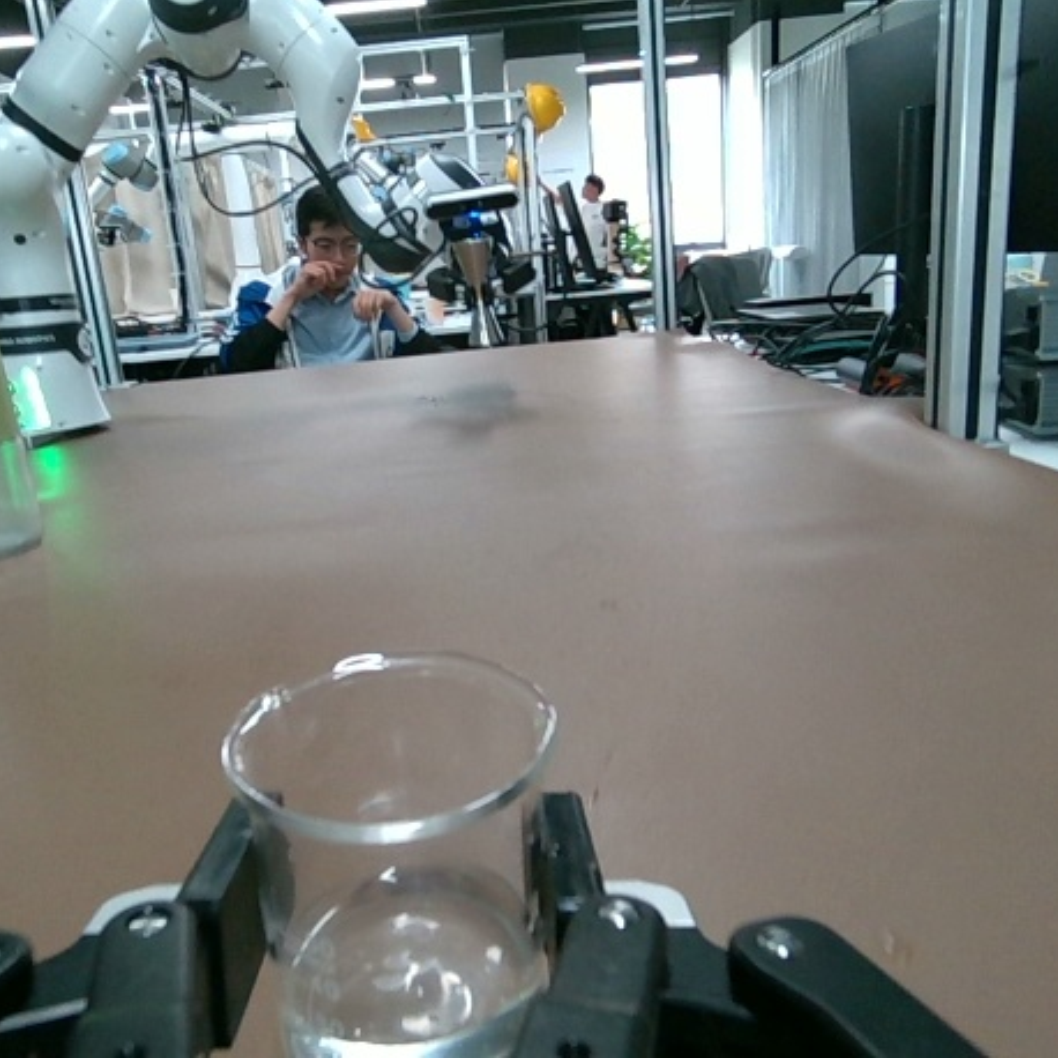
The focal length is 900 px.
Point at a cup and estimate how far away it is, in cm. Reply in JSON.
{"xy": [382, 775], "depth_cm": 16.7}
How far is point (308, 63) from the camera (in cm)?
103.3
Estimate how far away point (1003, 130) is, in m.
0.645
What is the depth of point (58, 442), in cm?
120.2
